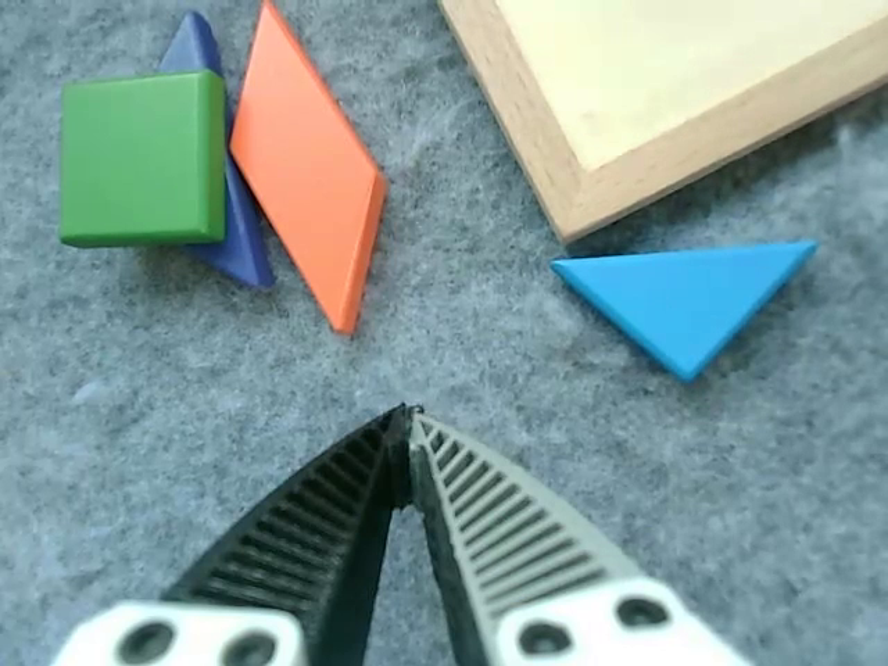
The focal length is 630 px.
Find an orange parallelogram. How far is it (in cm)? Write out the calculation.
Pixel: (308, 163)
Endpoints: (255, 198), (356, 137)
Size in pixels = √((356 − 255)² + (198 − 137)²) = 118 px
True size ≈ 2.5 cm
Depth = focal length × true size ÷ size in pixels = 630 × 2.5 ÷ 118 = 13.3 cm
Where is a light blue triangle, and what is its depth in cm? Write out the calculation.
Pixel: (687, 299)
Endpoints: (683, 250), (693, 378)
Size in pixels = √((693 − 683)² + (378 − 250)²) = 128 px
True size ≈ 2.3 cm
Depth = focal length × true size ÷ size in pixels = 630 × 2.3 ÷ 128 = 11.3 cm
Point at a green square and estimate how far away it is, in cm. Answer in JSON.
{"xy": [142, 157], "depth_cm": 12.8}
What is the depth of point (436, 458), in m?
0.105
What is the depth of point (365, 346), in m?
0.133
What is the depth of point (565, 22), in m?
0.125
